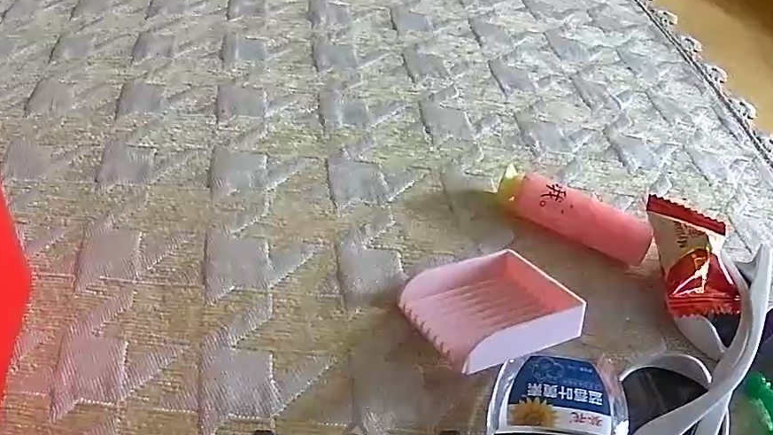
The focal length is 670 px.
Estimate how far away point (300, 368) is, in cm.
19.1
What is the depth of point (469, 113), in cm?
28.3
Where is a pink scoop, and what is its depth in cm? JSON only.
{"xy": [487, 311], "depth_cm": 19.6}
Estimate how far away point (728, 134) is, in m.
0.305
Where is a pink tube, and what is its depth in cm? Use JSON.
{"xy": [575, 215], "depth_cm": 22.8}
